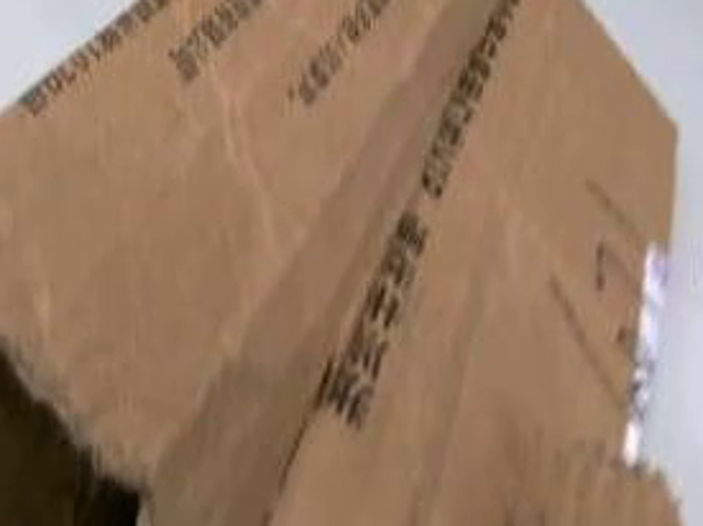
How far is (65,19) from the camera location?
242mm

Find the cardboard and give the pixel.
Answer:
(331, 266)

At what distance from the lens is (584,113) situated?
0.211 m

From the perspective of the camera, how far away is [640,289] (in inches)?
7.56

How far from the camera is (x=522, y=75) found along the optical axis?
0.656 ft

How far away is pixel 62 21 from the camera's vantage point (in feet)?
0.794

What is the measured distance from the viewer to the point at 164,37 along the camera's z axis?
0.409ft
